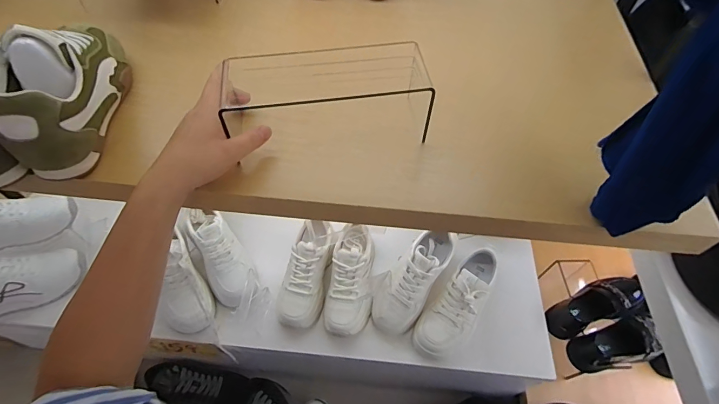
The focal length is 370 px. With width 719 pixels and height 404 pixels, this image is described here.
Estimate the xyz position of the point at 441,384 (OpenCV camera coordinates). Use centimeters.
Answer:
(21.1, 46.6, 95.7)

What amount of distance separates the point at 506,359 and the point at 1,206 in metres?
1.014

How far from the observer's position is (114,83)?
1.428ft

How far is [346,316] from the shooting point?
2.335 ft

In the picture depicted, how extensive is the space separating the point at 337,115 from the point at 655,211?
13.05 inches

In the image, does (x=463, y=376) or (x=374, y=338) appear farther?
(x=463, y=376)

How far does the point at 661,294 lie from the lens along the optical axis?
0.471 metres

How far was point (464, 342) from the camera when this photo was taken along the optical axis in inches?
28.60

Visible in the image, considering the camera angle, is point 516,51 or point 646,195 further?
point 516,51

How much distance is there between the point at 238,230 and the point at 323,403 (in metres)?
0.497

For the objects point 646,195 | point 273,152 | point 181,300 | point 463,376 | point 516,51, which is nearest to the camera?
point 646,195

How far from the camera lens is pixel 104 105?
41.6 centimetres

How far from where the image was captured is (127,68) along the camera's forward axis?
0.469m

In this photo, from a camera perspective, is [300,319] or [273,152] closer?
[273,152]

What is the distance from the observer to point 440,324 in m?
0.703

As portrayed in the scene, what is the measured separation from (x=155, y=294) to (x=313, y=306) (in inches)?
15.83

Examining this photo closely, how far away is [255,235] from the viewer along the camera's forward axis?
1.041 m

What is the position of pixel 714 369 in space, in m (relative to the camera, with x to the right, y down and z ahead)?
(0.406, 0.191, 0.429)

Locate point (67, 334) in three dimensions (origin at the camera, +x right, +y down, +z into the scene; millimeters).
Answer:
(-254, 116, 327)

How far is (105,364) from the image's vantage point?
32.9 cm

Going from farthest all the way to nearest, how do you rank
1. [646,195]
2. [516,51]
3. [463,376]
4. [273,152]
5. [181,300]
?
[463,376]
[181,300]
[516,51]
[273,152]
[646,195]

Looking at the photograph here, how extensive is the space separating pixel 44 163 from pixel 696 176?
578 millimetres

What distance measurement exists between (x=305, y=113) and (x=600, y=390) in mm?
915
